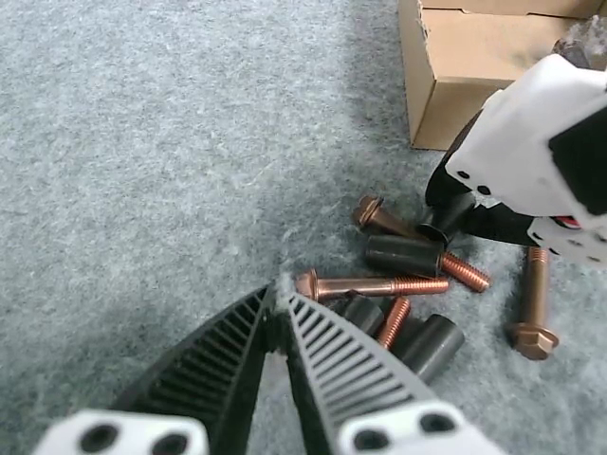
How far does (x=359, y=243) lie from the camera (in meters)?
0.222

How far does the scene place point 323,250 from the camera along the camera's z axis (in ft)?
0.718

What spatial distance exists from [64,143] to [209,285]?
13.4 centimetres

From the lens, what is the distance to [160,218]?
227mm

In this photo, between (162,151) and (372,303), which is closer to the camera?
(372,303)

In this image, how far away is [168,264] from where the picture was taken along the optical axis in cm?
21.2

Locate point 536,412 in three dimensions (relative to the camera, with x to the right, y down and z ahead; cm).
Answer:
(9.7, 7.8, 17.9)

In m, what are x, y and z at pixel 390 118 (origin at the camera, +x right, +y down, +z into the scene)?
(0.055, -0.069, 0.273)

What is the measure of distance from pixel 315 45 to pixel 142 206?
17.5cm

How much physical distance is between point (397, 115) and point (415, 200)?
0.224ft

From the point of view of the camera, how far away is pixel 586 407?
18.0 centimetres

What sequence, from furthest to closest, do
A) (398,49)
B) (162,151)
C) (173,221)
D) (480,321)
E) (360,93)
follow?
1. (398,49)
2. (360,93)
3. (162,151)
4. (173,221)
5. (480,321)

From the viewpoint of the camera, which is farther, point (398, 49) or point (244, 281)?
point (398, 49)

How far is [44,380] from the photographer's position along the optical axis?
181 mm

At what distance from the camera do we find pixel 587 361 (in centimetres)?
19.1

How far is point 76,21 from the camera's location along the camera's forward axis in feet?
1.064

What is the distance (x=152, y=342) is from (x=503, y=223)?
16.5 cm

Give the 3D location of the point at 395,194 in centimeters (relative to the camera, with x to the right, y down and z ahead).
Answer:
(5.1, -1.8, 23.9)

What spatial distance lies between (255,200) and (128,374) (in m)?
0.105

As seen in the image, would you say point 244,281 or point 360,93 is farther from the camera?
point 360,93

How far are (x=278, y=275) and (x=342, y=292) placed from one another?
3.3cm

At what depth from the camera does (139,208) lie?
0.231 meters

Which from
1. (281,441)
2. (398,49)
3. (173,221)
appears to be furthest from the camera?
(398,49)
